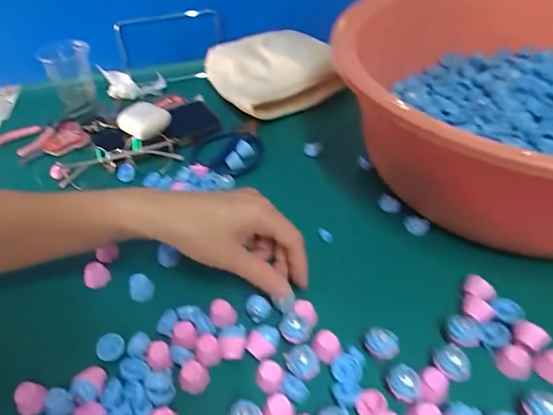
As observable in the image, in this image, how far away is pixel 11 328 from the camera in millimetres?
337

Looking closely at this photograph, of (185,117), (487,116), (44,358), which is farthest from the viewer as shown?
(185,117)

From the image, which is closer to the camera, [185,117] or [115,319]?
[115,319]

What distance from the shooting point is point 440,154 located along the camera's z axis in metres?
0.289

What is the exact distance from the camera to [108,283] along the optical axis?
0.359 metres

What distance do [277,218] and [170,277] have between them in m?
0.118

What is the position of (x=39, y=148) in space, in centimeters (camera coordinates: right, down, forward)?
(-27.5, -6.8, 47.9)

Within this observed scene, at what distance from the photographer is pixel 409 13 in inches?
19.77

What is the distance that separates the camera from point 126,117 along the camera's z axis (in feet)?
1.612

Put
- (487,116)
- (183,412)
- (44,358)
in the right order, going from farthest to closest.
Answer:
(487,116) > (44,358) > (183,412)

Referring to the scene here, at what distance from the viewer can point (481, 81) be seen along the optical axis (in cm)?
52.2

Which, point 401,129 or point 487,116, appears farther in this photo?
point 487,116

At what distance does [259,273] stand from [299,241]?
0.039m

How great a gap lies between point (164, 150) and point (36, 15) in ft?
0.756

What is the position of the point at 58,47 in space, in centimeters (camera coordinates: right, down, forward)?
(-29.6, -21.6, 56.1)

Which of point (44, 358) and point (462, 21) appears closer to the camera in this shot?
point (44, 358)

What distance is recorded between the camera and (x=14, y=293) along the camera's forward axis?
0.352 metres

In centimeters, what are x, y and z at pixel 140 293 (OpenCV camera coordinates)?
(-11.3, 7.1, 34.9)

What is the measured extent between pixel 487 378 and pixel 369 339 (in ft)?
0.291

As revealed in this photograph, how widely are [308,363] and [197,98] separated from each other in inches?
14.84

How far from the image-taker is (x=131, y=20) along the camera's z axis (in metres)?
0.587

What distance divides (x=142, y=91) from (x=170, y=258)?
0.314 m

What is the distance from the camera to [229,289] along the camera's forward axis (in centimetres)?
35.1
